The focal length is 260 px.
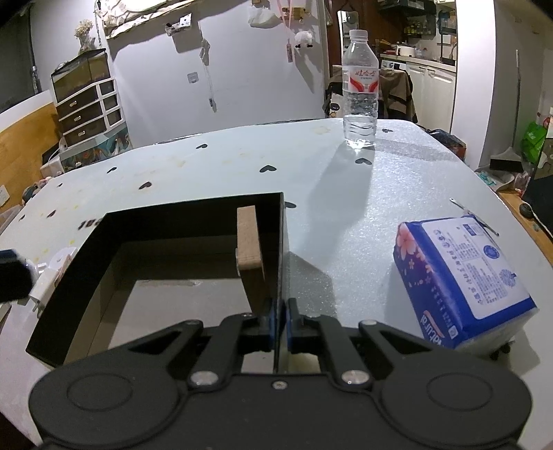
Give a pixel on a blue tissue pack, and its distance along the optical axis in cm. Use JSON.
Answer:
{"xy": [459, 277], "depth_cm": 14.6}

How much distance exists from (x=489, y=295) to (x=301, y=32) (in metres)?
1.273

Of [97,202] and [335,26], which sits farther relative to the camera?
[335,26]

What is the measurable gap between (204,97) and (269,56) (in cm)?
39.5

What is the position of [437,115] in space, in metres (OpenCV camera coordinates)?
(1.272, -1.024, 1.654)

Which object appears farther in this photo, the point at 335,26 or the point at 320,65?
the point at 335,26

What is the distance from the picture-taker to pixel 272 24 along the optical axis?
0.895m

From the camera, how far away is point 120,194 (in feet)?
1.363

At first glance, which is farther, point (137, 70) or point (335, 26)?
point (335, 26)

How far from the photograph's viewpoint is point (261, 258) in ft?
0.526

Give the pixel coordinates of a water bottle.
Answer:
(359, 90)

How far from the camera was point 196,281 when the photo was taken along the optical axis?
0.236 meters

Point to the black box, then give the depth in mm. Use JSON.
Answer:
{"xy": [194, 217], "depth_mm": 231}

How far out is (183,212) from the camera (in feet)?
0.749

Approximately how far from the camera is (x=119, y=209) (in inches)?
14.66

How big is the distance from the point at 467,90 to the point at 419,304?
185.9 centimetres

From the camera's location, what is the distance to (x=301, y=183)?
35.8cm

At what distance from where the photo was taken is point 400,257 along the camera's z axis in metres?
0.209

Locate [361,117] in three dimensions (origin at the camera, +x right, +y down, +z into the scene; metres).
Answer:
(0.141, -0.217, 0.407)

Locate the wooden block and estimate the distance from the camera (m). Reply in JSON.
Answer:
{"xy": [249, 238], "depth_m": 0.170}

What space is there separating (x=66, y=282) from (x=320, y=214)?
27.9 cm
